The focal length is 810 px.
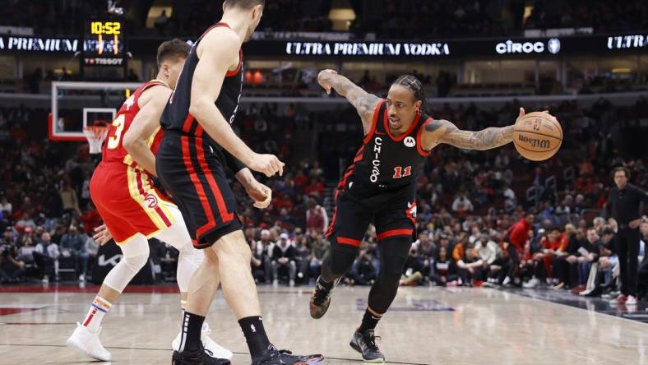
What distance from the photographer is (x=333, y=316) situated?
8.92 m

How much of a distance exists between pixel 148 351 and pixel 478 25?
29.6 meters

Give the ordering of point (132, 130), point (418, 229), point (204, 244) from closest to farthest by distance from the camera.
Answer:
point (204, 244)
point (132, 130)
point (418, 229)

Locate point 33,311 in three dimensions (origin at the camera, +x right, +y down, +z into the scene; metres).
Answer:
(-3.43, 1.52, 9.50)

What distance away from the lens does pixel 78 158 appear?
26203 millimetres

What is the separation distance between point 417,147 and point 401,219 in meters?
0.54

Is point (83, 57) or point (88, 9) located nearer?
point (83, 57)

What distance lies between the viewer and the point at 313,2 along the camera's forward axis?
37.5 metres

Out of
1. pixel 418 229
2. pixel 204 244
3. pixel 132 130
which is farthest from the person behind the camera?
pixel 418 229

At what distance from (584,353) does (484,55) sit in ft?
89.3

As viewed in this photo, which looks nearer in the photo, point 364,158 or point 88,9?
point 364,158

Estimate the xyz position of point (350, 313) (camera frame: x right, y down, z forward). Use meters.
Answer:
(0.31, 1.54, 9.47)

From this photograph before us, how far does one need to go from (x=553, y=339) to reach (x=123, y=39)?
13487 mm

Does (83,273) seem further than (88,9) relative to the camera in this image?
No

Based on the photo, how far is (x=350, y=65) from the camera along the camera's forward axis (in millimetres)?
35375

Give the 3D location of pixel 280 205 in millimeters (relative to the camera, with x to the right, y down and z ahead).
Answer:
(-1316, 676, 24094)

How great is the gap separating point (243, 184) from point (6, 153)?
82.9 feet

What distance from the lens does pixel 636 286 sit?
11.5 metres

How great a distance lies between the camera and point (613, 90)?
3169 cm

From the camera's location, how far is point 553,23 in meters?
32.5

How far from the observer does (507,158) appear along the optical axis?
27.8 meters

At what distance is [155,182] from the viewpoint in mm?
6438

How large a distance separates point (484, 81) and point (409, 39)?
5304 millimetres
